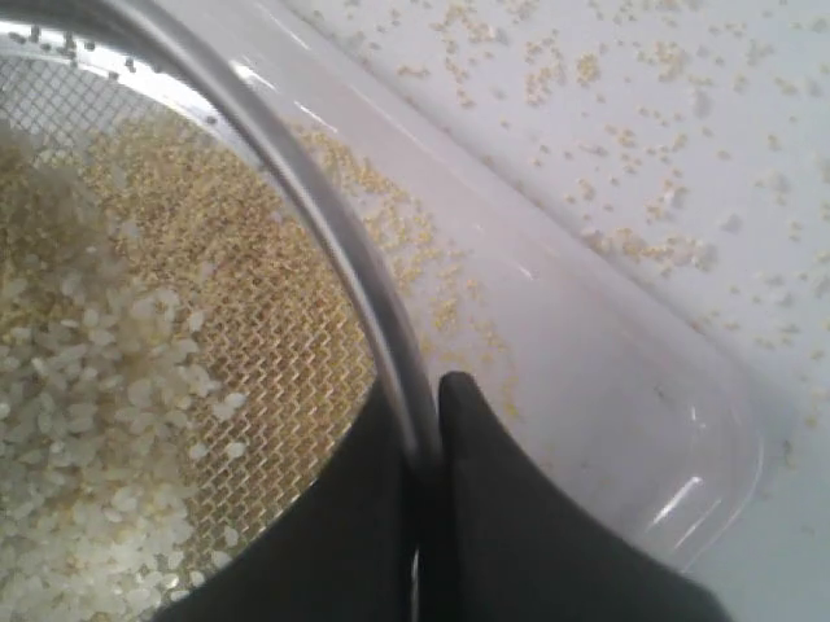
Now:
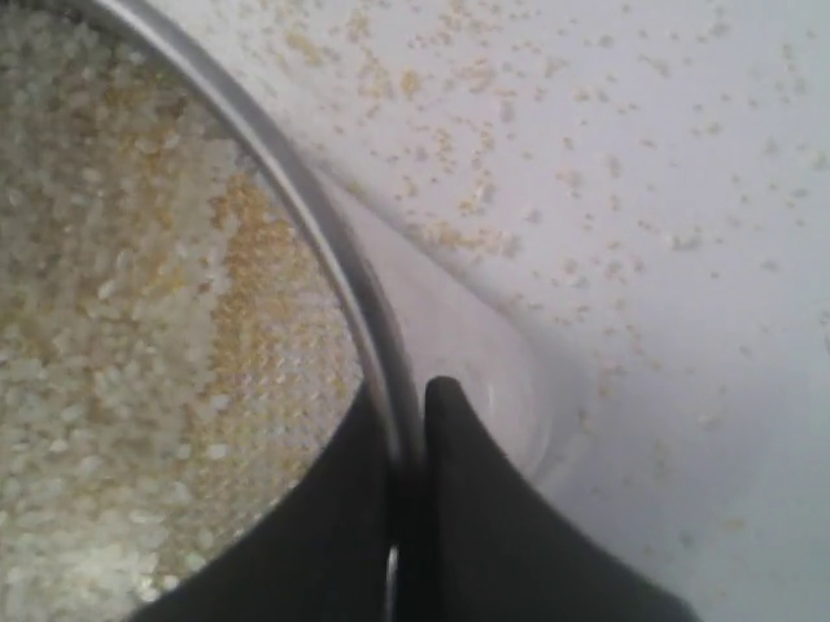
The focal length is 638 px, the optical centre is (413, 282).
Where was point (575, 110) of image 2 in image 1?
[781, 106]
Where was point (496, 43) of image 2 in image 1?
[689, 29]
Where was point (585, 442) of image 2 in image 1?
[789, 478]
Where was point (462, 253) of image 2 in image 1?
[648, 265]
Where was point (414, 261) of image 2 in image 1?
[594, 273]
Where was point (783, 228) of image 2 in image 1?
out of view
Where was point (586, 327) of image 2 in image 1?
[792, 349]
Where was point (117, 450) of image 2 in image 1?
hidden
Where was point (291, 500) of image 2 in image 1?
on the gripper
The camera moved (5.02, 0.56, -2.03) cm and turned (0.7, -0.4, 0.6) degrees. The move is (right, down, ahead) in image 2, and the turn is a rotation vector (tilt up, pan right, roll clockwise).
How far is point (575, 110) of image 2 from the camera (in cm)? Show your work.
Same point in image 1: (781, 106)
Lens distortion: small
Corrected for the turn = (781, 106) rotated by (-0.7, 0.4, -0.6) degrees = (784, 110)
Disparity in x = 784 - 575 = 209 px
Pixels from centre = 784 - 413 = 371 px
Depth = (focal length × move right - pixels from centre × move ahead) / disparity = (638 × 5.02 - 371 × (-2.03)) / 209 = (3202.76 - (-753.13)) / 209 = 3955.89 / 209 = 18.9 cm
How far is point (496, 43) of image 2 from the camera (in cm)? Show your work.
Same point in image 1: (689, 29)
Lens distortion: small
Corrected for the turn = (689, 29) rotated by (-0.7, 0.4, -0.6) degrees = (690, 34)
Disparity in x = 690 - 496 = 194 px
Pixels from centre = 690 - 413 = 277 px
Depth = (focal length × move right - pixels from centre × move ahead) / disparity = (638 × 5.02 - 277 × (-2.03)) / 194 = (3202.76 - (-562.31)) / 194 = 3765.07 / 194 = 19.4 cm
